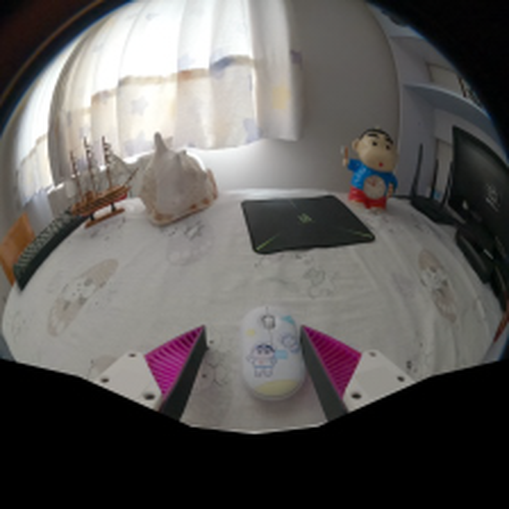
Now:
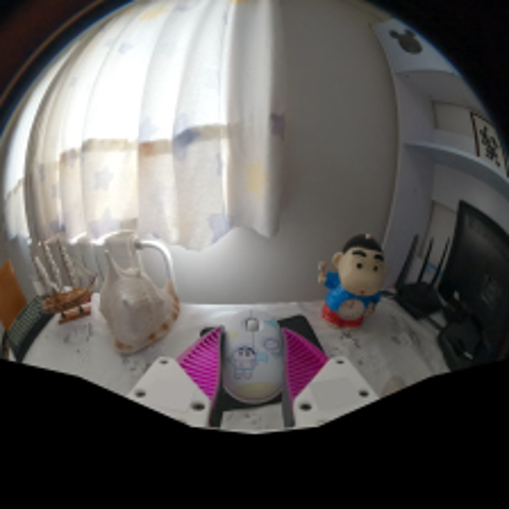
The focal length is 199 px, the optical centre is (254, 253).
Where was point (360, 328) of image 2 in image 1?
[385, 210]
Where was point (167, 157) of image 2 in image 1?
[204, 80]
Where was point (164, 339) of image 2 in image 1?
[205, 211]
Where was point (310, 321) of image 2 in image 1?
[340, 199]
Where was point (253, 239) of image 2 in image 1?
[279, 149]
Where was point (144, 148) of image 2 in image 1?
[183, 75]
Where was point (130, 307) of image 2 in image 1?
[180, 166]
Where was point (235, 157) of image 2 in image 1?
[261, 82]
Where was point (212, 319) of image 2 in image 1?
[250, 196]
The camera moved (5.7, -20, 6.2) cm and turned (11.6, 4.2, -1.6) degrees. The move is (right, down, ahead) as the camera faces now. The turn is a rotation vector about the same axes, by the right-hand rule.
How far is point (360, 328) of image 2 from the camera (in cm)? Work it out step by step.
In image 1: (385, 210)
Lens distortion: too large to triangulate
Estimated depth ≈ 43.3 cm
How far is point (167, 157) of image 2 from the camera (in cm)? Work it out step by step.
In image 1: (204, 80)
Lens distortion: too large to triangulate
Estimated depth ≈ 45.3 cm
